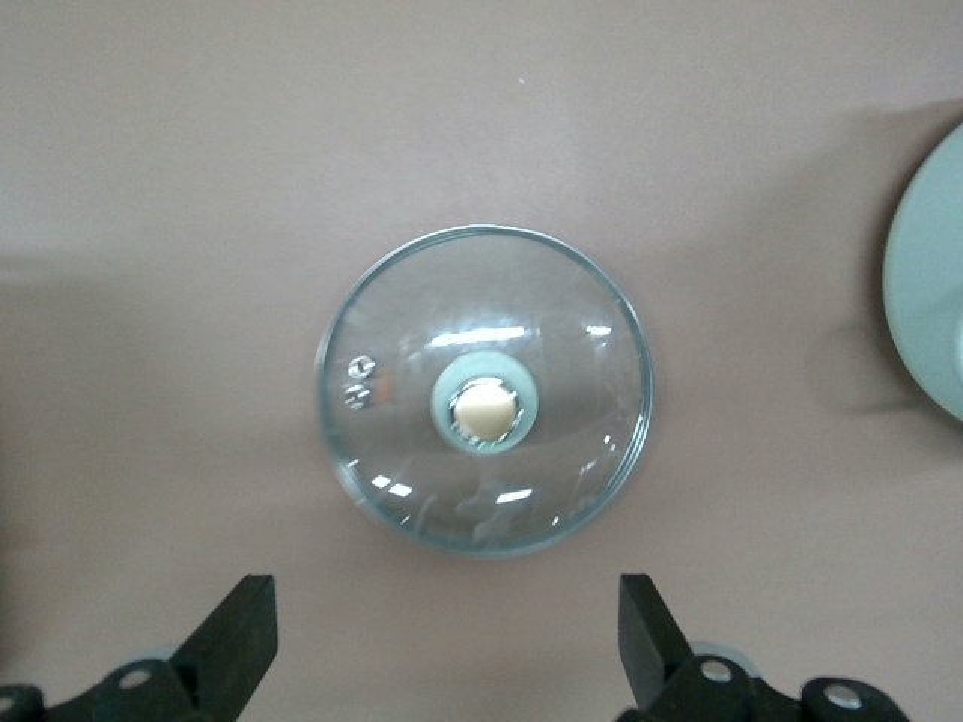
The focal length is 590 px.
| width across the lid seen at <485, 309> | 24.1cm |
| camera-to-lid seen at <485, 309> distance | 41.4cm |
